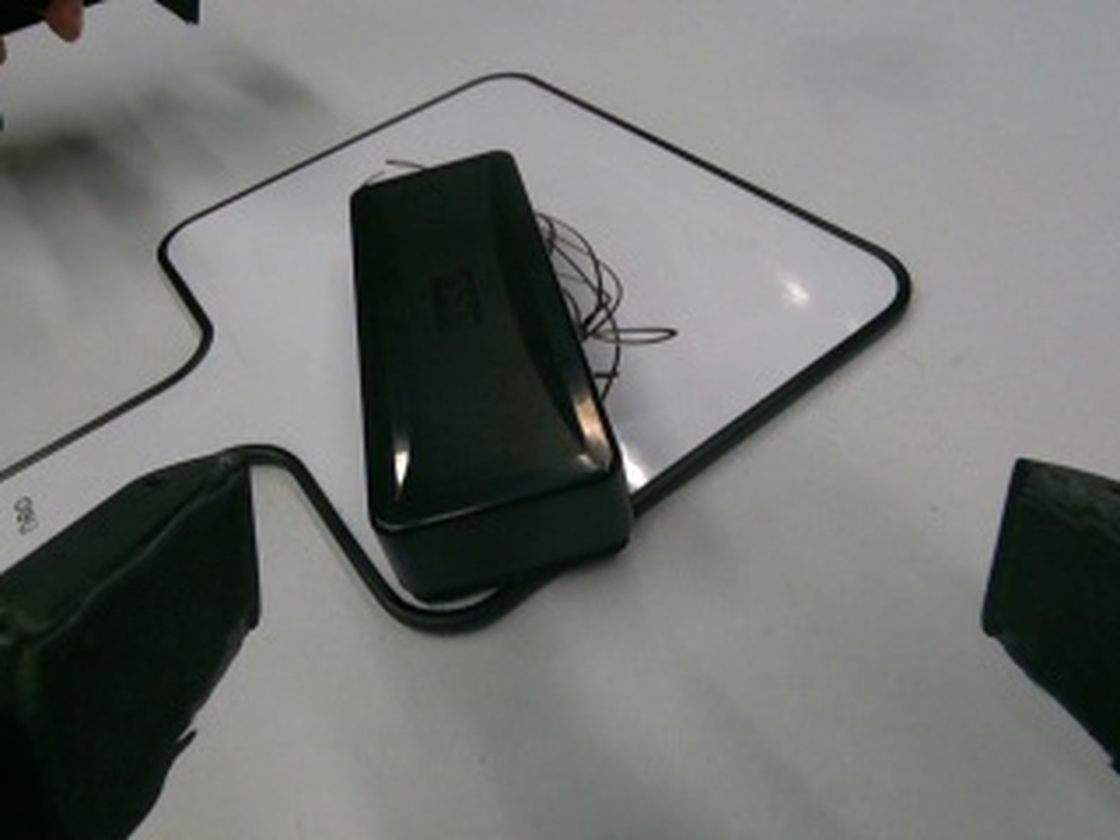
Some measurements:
**Question:** The black eraser at (498, 491) width? No need to be exact. Tell me briefly.
**Answer:** The black eraser at (498, 491) is roughly 0.05 m across.

**Question:** What's the depth of the black eraser at (498, 491) in this frame? No need to be exact. Tell me briefly.
**Answer:** Seen from the camera, the black eraser at (498, 491) lies at a depth of 0.14 m.

